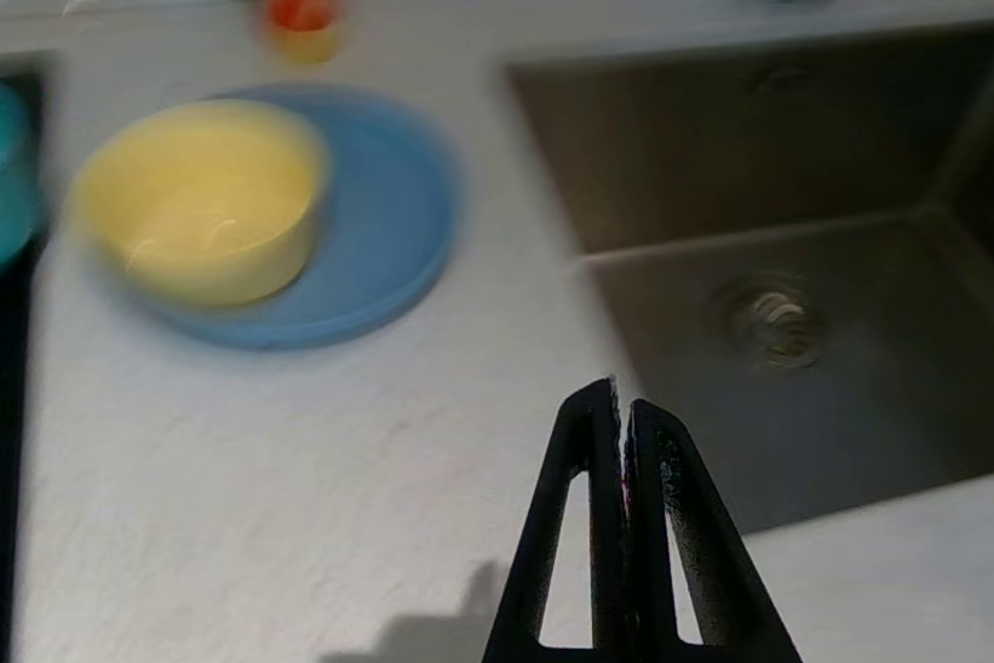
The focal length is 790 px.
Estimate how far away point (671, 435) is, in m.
0.117
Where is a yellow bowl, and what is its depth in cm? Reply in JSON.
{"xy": [200, 186], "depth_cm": 43.7}
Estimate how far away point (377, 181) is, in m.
0.469
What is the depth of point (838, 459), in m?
0.652
